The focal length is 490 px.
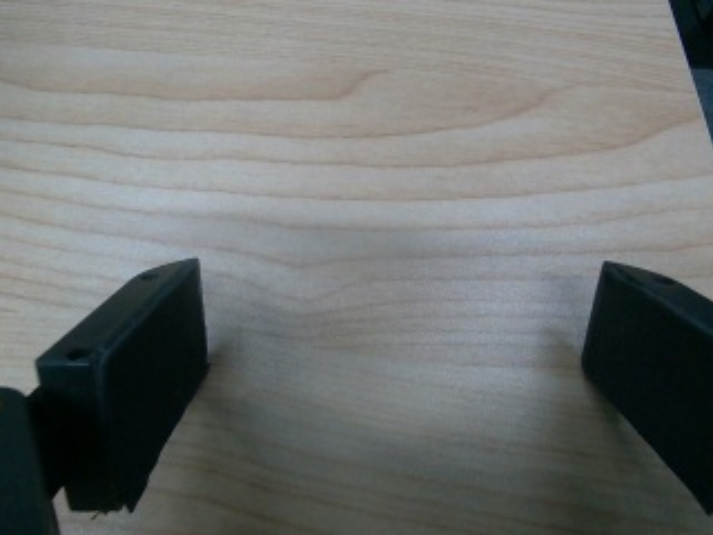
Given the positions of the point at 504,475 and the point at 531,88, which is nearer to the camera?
the point at 504,475

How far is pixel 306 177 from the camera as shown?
123mm

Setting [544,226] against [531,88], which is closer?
[544,226]

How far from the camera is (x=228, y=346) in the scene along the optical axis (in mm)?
103

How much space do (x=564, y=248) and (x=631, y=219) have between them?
20 mm

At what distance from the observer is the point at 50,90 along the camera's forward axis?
0.452 ft

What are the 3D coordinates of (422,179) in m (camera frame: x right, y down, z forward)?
(0.017, -0.022, 0.123)

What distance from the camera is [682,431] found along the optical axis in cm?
6.9

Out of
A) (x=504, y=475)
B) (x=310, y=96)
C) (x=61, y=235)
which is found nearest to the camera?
(x=504, y=475)

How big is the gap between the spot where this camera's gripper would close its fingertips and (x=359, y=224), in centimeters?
1.8

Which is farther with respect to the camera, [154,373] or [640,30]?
[640,30]

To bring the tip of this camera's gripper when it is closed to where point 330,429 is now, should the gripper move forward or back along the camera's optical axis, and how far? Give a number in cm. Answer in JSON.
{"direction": "back", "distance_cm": 1.7}

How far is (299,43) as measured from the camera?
0.484ft

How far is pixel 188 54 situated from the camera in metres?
0.145

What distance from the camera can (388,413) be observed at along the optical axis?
0.317 feet

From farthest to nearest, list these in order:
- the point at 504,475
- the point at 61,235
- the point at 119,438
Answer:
the point at 61,235, the point at 504,475, the point at 119,438

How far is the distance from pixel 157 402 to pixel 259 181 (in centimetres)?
6.7

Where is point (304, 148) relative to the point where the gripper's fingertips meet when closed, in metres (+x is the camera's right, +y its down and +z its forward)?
(-0.020, -0.038, 0.015)

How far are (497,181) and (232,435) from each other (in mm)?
86

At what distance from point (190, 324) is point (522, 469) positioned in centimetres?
6.7

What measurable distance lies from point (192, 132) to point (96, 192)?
0.096ft

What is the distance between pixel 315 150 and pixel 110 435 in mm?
87

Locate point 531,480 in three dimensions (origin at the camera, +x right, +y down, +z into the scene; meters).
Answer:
(0.033, 0.040, 0.091)

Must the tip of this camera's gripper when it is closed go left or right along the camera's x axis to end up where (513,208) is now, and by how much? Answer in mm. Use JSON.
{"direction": "right", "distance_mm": 32}

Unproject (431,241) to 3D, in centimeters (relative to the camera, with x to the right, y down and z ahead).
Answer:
(1.8, -0.6, 11.5)

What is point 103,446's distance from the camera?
0.061 metres

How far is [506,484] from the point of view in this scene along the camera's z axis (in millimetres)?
91
